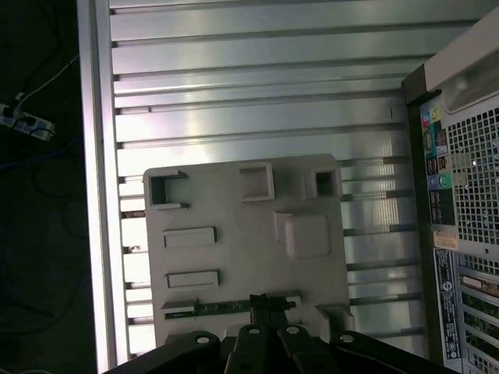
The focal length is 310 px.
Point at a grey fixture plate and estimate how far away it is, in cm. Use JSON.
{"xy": [234, 257], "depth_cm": 34.1}
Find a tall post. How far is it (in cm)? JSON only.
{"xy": [304, 233], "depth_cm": 20.6}
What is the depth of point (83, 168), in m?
1.163
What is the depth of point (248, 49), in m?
0.359
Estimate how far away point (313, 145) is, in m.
0.355
